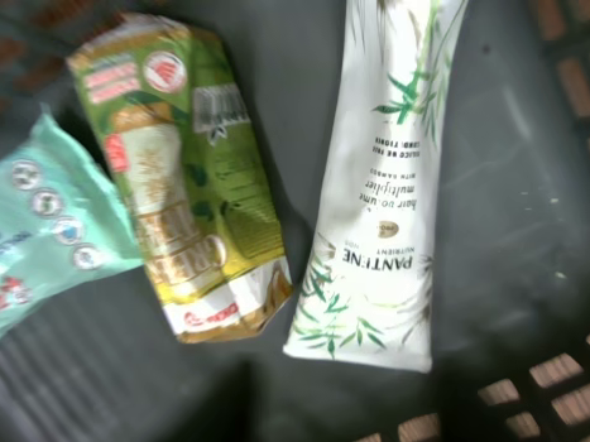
left or right of the gripper, the teal wipes pack? -> Left.
left or right of the gripper, the white Pantene bottle? -> Right.
